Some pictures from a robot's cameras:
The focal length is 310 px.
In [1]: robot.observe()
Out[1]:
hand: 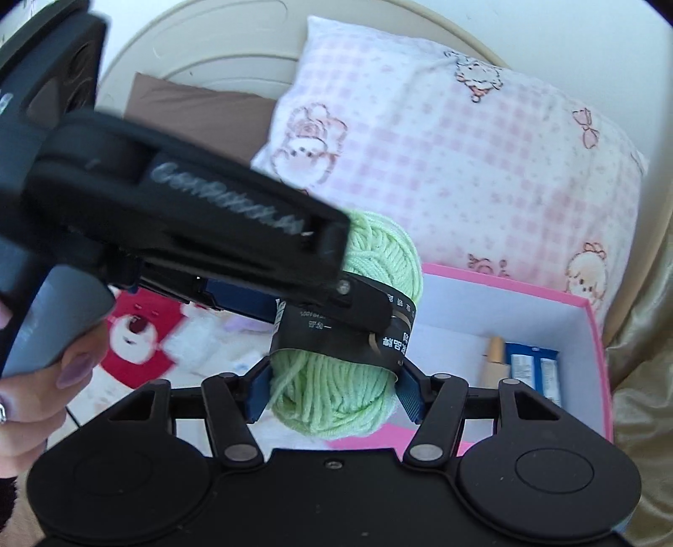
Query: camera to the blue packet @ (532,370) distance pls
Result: 0.331 metres
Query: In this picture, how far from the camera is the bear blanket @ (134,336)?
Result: 0.437 metres
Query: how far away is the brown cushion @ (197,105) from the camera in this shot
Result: 0.539 metres
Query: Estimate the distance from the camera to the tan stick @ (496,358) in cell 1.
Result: 0.345 metres
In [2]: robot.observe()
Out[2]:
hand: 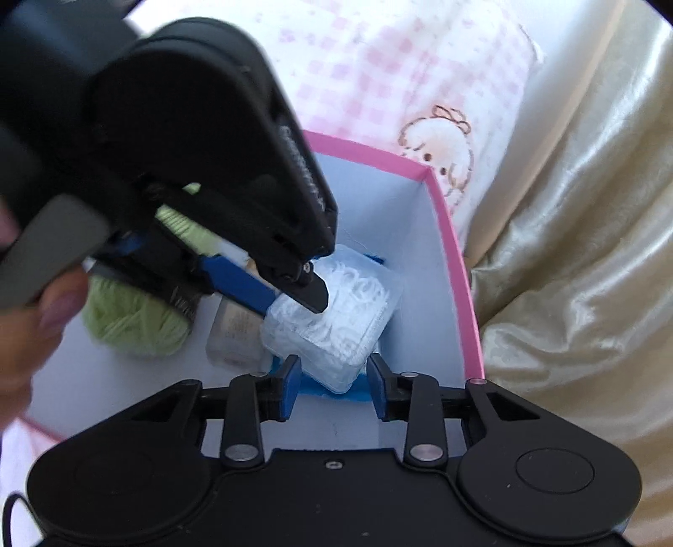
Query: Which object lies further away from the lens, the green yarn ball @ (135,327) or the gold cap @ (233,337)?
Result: the gold cap
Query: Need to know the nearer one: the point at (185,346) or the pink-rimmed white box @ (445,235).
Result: the pink-rimmed white box @ (445,235)
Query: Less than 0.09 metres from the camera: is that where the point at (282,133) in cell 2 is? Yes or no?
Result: yes
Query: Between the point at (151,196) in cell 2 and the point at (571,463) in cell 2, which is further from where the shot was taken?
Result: the point at (151,196) in cell 2
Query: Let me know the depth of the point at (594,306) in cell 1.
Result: 0.357 metres
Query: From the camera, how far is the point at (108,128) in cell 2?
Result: 0.047 metres
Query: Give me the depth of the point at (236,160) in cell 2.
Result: 0.062 metres
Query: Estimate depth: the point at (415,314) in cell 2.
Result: 0.186 metres
